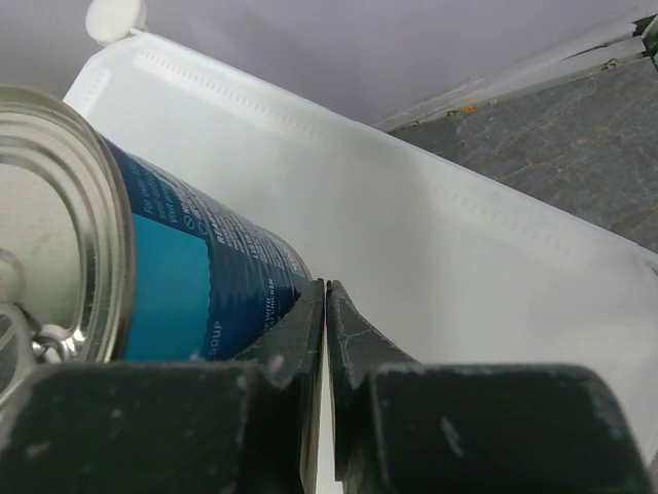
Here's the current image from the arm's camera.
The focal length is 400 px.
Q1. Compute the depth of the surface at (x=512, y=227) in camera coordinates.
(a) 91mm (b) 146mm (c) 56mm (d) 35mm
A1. (b) 146mm

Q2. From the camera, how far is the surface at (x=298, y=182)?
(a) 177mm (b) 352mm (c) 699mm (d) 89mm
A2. (a) 177mm

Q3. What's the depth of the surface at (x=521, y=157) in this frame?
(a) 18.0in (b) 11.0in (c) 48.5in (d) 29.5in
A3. (a) 18.0in

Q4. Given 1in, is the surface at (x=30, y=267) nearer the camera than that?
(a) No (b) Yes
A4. (a) No

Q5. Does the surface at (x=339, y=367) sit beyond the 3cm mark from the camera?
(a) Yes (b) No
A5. (a) Yes

